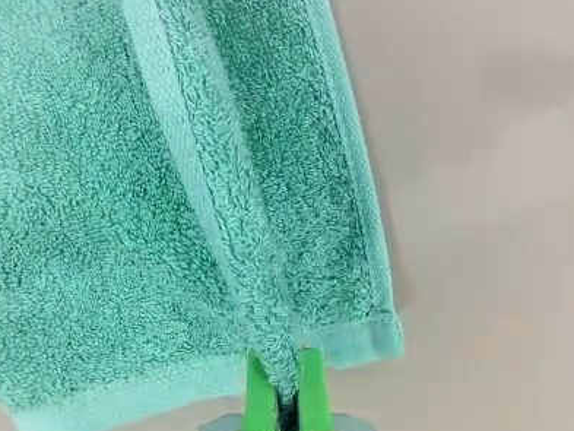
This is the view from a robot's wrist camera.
Question: Distance of point (336, 92) relative to point (192, 311)?
[A] 399 millimeters [B] 186 millimeters [C] 40 millimeters [D] 87 millimeters
Answer: [D] 87 millimeters

Question: From the camera's point of view, is point (323, 51) more than 100 millimeters away?
[A] Yes [B] No
Answer: [A] Yes

Question: Measure point (316, 313) to point (41, 240), straight line.
[A] 99 millimeters [B] 23 millimeters [C] 61 millimeters [D] 38 millimeters
Answer: [A] 99 millimeters

Question: Looking at this photo, what's the depth of point (41, 240)?
[A] 170 millimeters [B] 108 millimeters
Answer: [A] 170 millimeters

